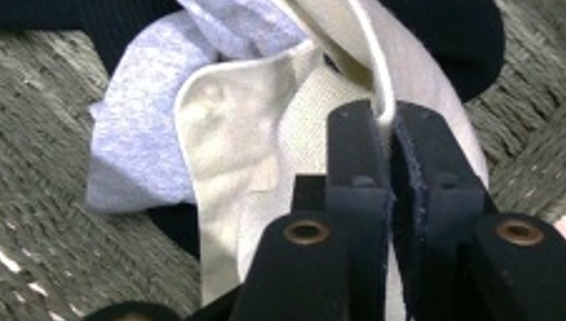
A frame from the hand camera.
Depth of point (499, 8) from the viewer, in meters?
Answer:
0.239 m from the camera.
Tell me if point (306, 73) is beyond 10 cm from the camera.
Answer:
yes
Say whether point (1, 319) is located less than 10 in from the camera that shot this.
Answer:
yes
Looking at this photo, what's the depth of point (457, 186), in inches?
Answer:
Roughly 3.0 in.
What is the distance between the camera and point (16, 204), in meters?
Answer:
0.232 m.
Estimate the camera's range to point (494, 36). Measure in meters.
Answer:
Somewhere near 0.238 m.
